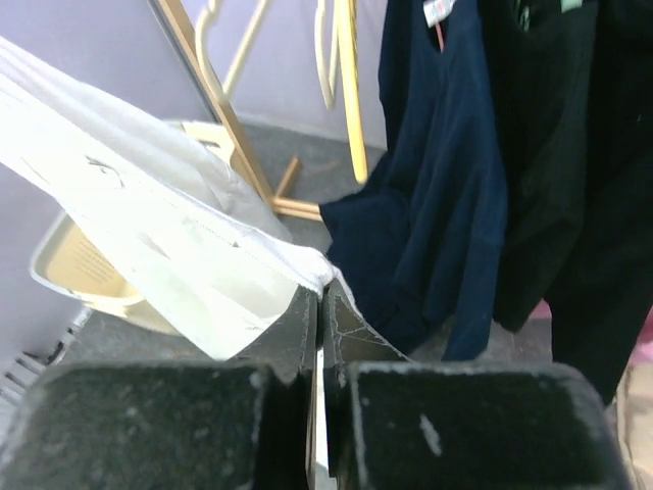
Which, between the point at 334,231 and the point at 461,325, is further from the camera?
the point at 334,231

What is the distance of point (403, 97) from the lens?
0.596 meters

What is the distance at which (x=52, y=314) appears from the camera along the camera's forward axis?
82.2 cm

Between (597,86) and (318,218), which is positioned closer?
(597,86)

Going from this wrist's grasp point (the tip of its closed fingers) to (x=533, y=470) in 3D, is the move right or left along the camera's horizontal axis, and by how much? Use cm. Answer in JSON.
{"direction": "right", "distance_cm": 1.7}

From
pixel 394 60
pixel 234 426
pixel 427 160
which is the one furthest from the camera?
pixel 394 60

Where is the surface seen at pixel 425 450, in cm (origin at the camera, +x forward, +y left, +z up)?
(3.0, -0.8, -1.6)

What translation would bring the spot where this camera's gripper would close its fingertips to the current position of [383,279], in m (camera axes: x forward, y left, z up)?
(0.545, -0.101, -0.041)

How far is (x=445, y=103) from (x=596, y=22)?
117 millimetres

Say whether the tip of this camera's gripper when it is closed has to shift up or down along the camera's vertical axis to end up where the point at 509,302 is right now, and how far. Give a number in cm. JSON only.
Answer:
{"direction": "down", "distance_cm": 4.1}

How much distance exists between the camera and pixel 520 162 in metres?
0.310

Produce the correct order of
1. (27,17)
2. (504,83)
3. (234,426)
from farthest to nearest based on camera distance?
(27,17) → (504,83) → (234,426)

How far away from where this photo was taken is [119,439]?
0.100 ft

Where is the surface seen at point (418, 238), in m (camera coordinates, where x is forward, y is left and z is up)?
(0.427, -0.099, 0.008)

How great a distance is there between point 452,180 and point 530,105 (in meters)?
0.079

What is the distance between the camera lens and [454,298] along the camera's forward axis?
45.1 cm

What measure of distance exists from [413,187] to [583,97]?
381mm

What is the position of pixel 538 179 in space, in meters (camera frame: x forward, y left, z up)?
(0.291, -0.156, 0.049)

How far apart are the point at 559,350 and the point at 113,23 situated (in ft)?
3.084

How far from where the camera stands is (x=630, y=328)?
297mm

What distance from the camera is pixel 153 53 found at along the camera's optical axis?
0.883 meters

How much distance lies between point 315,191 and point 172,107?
430 mm

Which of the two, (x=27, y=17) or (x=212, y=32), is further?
(x=212, y=32)

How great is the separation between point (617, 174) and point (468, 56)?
0.445ft

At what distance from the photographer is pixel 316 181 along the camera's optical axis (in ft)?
2.910

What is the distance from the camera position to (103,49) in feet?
2.558

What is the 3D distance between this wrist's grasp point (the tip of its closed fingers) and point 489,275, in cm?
24.2
